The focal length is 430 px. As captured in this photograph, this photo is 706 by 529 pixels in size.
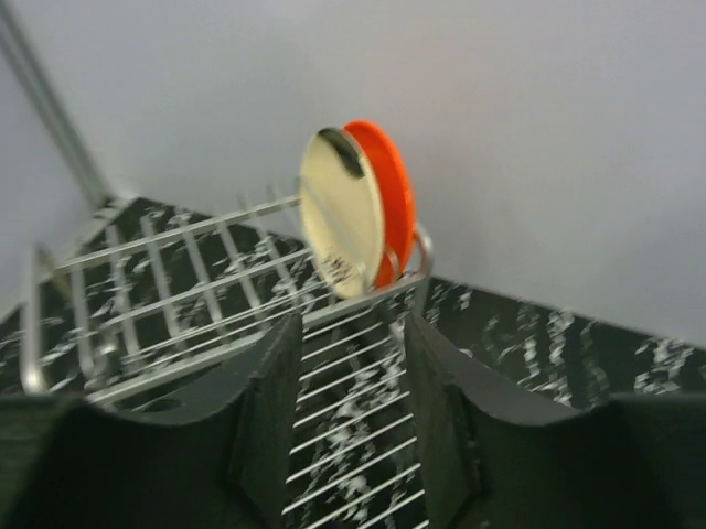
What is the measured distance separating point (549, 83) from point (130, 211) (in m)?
0.67

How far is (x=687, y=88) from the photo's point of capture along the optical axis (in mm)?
368

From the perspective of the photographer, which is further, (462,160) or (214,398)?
(462,160)

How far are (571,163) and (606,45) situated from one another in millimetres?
118

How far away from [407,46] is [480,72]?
7.5 centimetres

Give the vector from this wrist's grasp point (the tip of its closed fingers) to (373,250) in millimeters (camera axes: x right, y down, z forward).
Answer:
(14, -34, 196)

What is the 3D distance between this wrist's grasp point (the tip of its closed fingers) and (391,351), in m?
0.42

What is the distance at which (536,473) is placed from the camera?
46mm

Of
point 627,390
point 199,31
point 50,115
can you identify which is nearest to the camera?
point 199,31

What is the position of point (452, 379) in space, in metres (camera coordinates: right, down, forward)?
(0.020, 0.023, 0.088)

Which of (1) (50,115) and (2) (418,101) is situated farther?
(1) (50,115)

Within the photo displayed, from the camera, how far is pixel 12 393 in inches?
20.22

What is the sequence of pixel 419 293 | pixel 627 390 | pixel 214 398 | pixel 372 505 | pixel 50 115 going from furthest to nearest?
pixel 50 115 → pixel 627 390 → pixel 372 505 → pixel 419 293 → pixel 214 398

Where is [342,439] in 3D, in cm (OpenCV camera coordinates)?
(-1.7, 19.1, 48.5)

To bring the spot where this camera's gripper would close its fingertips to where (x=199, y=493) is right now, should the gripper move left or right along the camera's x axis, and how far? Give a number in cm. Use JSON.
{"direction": "left", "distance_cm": 1.9}

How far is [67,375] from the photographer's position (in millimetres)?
530

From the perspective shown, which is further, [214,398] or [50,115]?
[50,115]

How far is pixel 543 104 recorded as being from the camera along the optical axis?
417 mm

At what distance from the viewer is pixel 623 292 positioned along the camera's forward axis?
551 mm

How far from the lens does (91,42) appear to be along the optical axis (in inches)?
21.60

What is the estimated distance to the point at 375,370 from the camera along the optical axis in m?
0.54

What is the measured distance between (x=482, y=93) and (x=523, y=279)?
271 millimetres

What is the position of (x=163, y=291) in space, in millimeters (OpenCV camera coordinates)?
(-280, 32, 623)

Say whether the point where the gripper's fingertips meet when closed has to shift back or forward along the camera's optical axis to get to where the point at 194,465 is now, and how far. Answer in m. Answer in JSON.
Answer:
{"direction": "back", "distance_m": 0.097}

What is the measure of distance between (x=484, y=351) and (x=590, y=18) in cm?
37.9

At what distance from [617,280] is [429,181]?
26.8 centimetres

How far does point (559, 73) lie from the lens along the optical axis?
39.3cm
